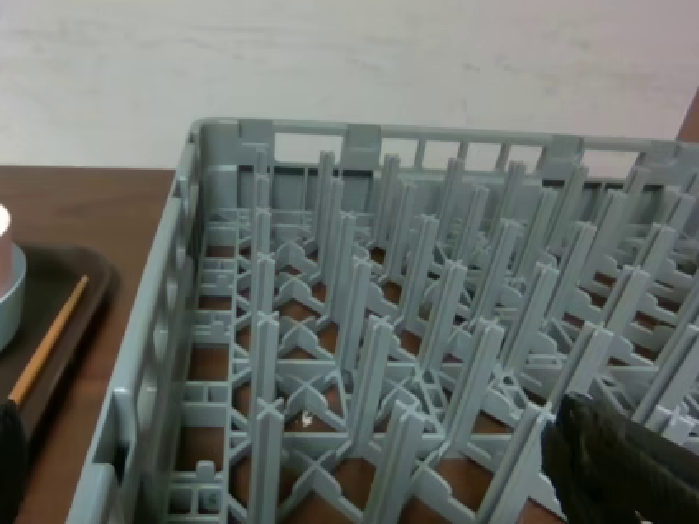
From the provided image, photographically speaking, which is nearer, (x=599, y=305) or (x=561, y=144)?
(x=599, y=305)

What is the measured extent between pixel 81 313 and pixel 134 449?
0.20m

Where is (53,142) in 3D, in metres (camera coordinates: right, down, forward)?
(-0.323, -0.131, 0.543)

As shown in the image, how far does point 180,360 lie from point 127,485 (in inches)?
4.49

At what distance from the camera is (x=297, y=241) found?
458 millimetres

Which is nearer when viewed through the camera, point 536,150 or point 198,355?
point 198,355

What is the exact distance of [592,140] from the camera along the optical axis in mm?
485

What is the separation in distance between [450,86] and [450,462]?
0.43 metres

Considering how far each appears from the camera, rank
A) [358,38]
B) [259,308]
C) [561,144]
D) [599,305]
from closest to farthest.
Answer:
1. [259,308]
2. [599,305]
3. [561,144]
4. [358,38]

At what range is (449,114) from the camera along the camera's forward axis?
1.994ft

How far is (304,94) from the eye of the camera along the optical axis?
22.32 inches

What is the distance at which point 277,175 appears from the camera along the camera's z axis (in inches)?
18.47

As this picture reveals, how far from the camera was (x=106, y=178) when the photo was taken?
54.1cm

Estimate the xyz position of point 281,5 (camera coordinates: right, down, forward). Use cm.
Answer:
(-6.8, -25.3, 51.6)

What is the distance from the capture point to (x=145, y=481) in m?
0.20

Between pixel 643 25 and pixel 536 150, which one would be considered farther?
pixel 643 25

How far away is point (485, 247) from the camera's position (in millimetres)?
457

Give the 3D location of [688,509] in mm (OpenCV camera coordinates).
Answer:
(39, 29, 69)

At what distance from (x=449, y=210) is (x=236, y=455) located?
0.28m

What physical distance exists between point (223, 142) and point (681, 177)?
411mm

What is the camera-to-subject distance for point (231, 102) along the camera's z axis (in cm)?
55.8

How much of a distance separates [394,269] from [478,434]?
16.4 centimetres

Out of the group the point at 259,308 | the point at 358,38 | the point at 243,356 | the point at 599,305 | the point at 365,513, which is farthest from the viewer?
the point at 358,38
